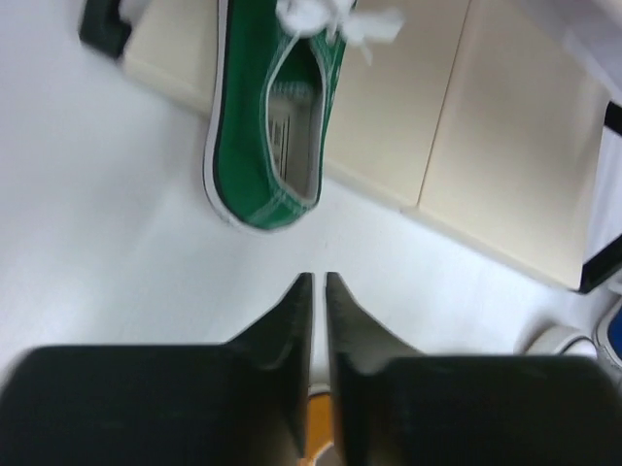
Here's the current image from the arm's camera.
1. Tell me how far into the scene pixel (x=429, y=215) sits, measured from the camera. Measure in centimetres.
roughly 31.3 centimetres
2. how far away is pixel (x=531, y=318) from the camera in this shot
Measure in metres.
roughly 0.400 metres
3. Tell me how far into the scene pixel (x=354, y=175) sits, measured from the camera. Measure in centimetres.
roughly 28.3 centimetres
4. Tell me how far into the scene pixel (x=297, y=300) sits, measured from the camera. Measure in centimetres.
roughly 11.1 centimetres
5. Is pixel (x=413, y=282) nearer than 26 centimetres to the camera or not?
no
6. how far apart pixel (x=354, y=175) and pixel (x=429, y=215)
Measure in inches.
roughly 3.0 inches
